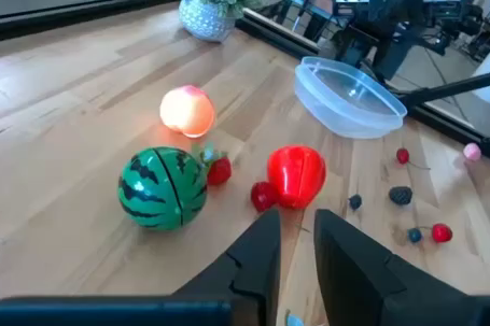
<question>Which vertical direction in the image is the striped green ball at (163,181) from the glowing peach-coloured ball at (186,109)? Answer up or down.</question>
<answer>down</answer>
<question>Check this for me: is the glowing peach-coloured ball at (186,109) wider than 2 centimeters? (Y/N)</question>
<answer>Y</answer>
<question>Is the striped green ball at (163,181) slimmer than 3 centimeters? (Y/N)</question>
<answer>N</answer>
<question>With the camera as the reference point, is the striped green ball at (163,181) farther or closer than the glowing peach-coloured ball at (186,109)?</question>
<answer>closer</answer>
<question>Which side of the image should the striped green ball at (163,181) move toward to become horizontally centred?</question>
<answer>right</answer>
